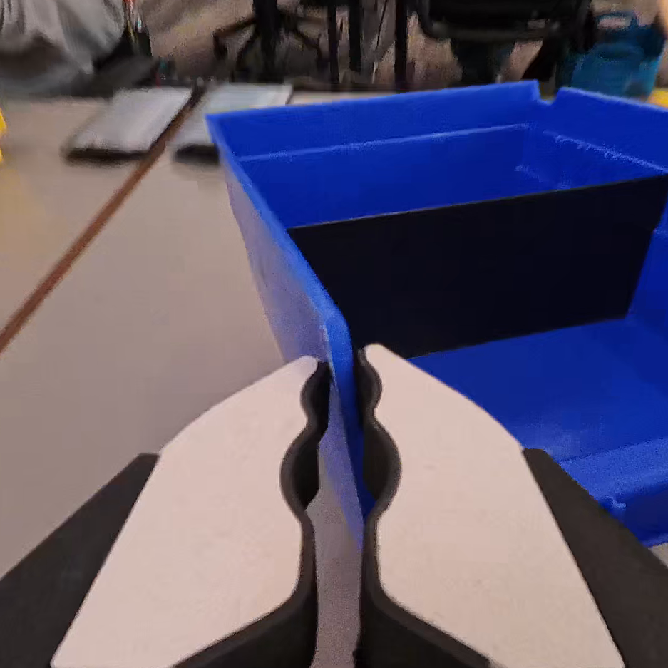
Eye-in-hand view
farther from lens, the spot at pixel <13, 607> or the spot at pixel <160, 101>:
the spot at pixel <160, 101>
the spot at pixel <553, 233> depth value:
27 centimetres
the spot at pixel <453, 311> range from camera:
28 centimetres
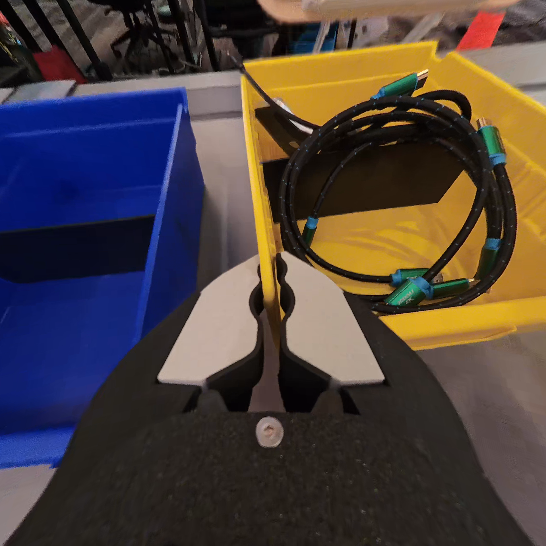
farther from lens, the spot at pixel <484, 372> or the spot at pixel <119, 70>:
the spot at pixel <119, 70>
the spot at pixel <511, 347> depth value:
19 centimetres
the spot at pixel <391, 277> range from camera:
20 centimetres
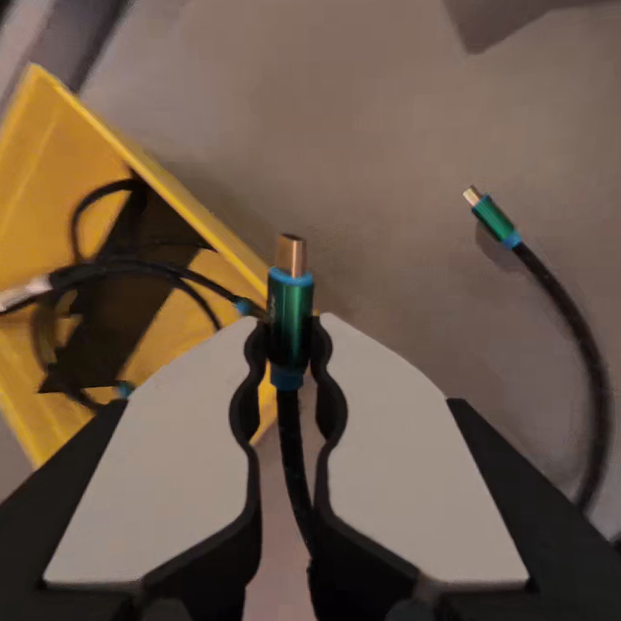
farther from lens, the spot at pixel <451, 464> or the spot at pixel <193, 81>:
the spot at pixel <193, 81>
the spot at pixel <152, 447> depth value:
8 centimetres
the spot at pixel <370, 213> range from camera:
34 centimetres
